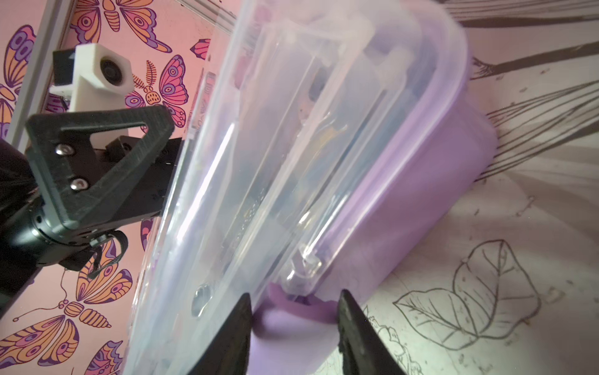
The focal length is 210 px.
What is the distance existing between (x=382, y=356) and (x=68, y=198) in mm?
168

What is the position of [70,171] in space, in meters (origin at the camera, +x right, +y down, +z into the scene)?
(-0.130, -0.007, 0.122)

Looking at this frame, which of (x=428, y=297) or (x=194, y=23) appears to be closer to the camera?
(x=428, y=297)

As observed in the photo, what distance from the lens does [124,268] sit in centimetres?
55.4

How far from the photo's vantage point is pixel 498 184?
103mm

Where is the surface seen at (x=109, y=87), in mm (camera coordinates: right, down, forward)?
(-154, -76, 176)

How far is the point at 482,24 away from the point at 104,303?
0.817 meters

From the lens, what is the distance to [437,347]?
0.108m

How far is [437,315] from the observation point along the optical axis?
11.1cm

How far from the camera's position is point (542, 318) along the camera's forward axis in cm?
8.3

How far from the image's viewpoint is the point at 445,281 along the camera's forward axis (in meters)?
0.112

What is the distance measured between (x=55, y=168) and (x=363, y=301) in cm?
20.0

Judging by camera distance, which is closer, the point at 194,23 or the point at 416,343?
the point at 416,343

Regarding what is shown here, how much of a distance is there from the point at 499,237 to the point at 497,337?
4.0cm

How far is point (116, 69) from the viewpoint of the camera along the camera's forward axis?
186 mm

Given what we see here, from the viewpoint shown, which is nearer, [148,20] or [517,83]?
[517,83]

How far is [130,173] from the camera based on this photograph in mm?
126
